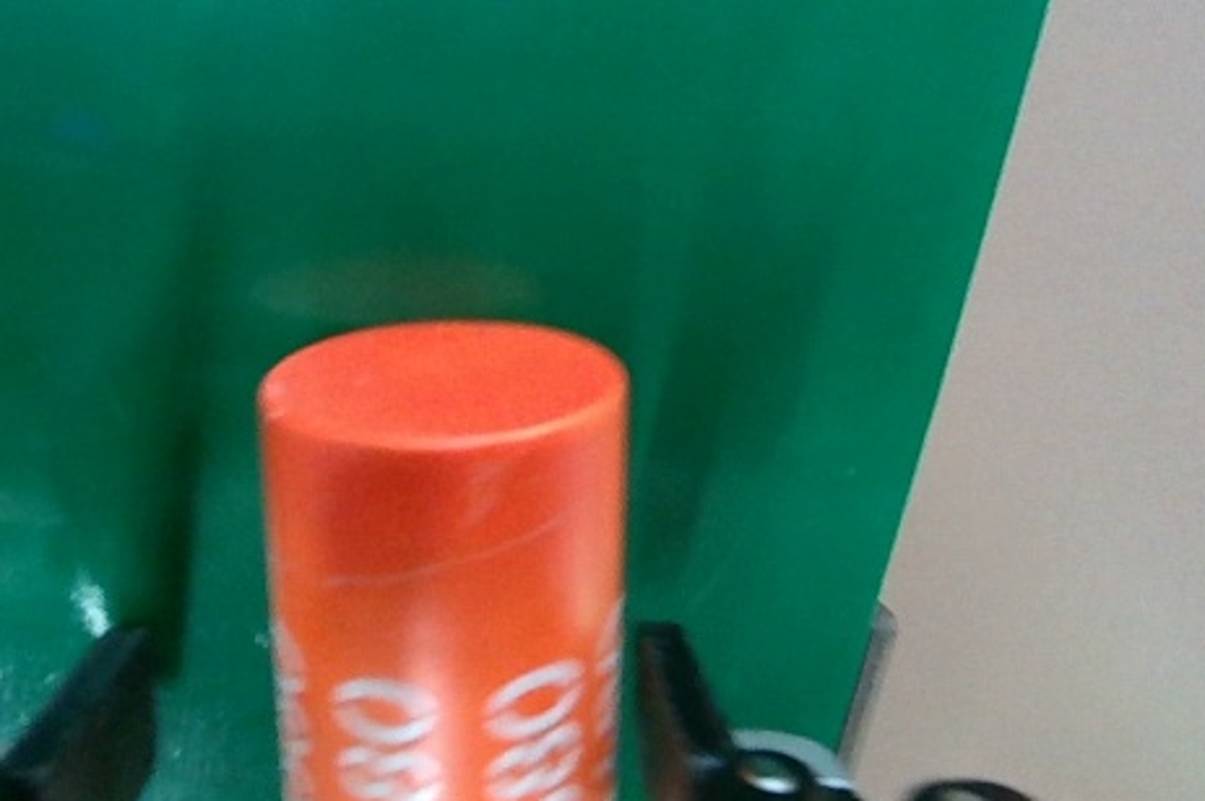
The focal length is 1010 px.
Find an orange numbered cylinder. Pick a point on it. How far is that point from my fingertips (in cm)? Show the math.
Where the fingertips would meet: pixel (397, 665), depth ≈ 16.4 cm
Orange numbered cylinder: pixel (448, 615), depth ≈ 11.0 cm
Forward = object depth − fingertip depth = 11.0 − 16.4 = -5.4 cm
Right of the fingertips ≈ 0.9 cm
Down from the fingertips ≈ -2.6 cm
Straight-line distance = √(forward² + right² + down²) = √((-5.4)² + 0.9² + (-2.6)²) = 6.1 cm
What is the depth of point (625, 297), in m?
0.15
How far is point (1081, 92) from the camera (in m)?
0.23
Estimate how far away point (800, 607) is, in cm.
16.9
